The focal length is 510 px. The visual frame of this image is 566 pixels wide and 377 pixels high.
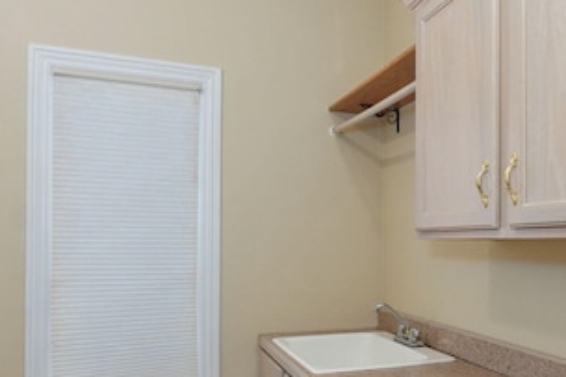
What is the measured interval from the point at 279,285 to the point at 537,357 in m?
1.28

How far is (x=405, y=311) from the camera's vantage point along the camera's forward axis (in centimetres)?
230

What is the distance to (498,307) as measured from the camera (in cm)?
164

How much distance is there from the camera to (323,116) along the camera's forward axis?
8.36 feet

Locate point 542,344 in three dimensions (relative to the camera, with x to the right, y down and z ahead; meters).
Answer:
(0.80, 0.48, 1.41)

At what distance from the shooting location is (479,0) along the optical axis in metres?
1.33

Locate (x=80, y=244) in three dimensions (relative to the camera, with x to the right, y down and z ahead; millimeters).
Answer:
(-816, 244, 2257)

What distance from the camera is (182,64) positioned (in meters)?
2.41

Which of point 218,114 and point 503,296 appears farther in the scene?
point 218,114

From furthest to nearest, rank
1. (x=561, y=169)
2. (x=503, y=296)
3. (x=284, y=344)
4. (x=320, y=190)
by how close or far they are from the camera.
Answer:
1. (x=320, y=190)
2. (x=284, y=344)
3. (x=503, y=296)
4. (x=561, y=169)

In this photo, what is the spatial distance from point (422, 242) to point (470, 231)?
0.84 m

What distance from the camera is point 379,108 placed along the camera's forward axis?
212 cm

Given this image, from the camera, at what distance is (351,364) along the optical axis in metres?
2.17

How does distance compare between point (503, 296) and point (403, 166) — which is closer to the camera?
point (503, 296)

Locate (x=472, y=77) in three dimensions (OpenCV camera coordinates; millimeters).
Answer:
(524, -303, 1355)

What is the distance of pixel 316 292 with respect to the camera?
8.03ft

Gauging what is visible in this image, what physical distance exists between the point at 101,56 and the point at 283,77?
78cm

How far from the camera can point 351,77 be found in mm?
2607

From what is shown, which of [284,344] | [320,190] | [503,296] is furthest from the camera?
[320,190]

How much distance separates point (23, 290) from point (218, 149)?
96 cm

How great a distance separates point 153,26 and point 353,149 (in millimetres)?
1050

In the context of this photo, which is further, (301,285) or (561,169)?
(301,285)

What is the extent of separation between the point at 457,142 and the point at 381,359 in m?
1.10
